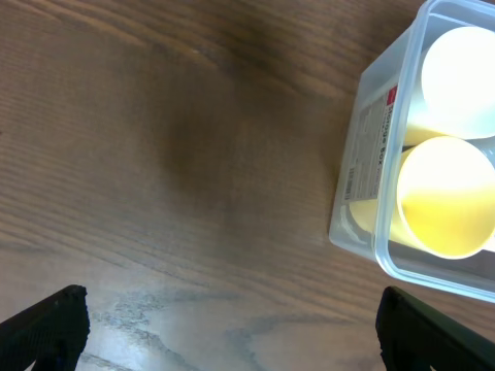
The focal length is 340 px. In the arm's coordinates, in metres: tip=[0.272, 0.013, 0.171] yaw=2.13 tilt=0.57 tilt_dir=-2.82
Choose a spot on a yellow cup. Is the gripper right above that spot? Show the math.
Yellow cup: pixel (449, 197)
Going straight down, the gripper lands at: (194, 248)
Error right in the image: about 0.180 m
Error up in the image: about 0.041 m
Image right, in the arm's axes = (cos(yaw), sin(yaw)) = (cos(2.13), sin(2.13)) = (-0.531, 0.848)
Image up, in the arm's axes = (-sin(yaw), cos(yaw)) = (-0.848, -0.531)
Move = error right * image right + error up * image up = 0.180 * (-0.531, 0.848) + 0.041 * (-0.848, -0.531) = (-0.130, 0.131) m
New position = tip + move = (0.272, 0.013) + (-0.130, 0.131) = (0.142, 0.144) m
Distance to move = sqrt((-0.130)^2 + 0.131^2) = 0.185 m
Lined up (within 0.02 m)? 0.185 >= 0.02, so no
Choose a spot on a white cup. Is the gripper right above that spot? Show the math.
White cup: pixel (469, 88)
Going straight down, the gripper lands at: (194, 248)
Error right in the image: about 0.178 m
Error up in the image: about 0.113 m
Image right, in the arm's axes = (cos(yaw), sin(yaw)) = (cos(2.13), sin(2.13)) = (-0.531, 0.848)
Image up, in the arm's axes = (-sin(yaw), cos(yaw)) = (-0.848, -0.531)
Move = error right * image right + error up * image up = 0.178 * (-0.531, 0.848) + 0.113 * (-0.848, -0.531) = (-0.190, 0.091) m
New position = tip + move = (0.272, 0.013) + (-0.190, 0.091) = (0.082, 0.104) m
Distance to move = sqrt((-0.190)^2 + 0.091^2) = 0.211 m
Lined up (within 0.02 m)? 0.211 >= 0.02, so no
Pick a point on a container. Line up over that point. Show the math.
Container: pixel (490, 277)
Going straight down, the gripper lands at: (194, 248)
Error right in the image: about 0.274 m
Error up in the image: about -0.029 m
Image right, in the arm's axes = (cos(yaw), sin(yaw)) = (cos(2.13), sin(2.13)) = (-0.531, 0.848)
Image up, in the arm's axes = (-sin(yaw), cos(yaw)) = (-0.848, -0.531)
Move = error right * image right + error up * image up = 0.274 * (-0.531, 0.848) + (-0.029) * (-0.848, -0.531) = (-0.121, 0.248) m
New position = tip + move = (0.272, 0.013) + (-0.121, 0.248) = (0.151, 0.261) m
Distance to move = sqrt((-0.121)^2 + 0.248^2) = 0.276 m
Lined up to begin with (within 0.02 m)? 0.276 >= 0.02, so no
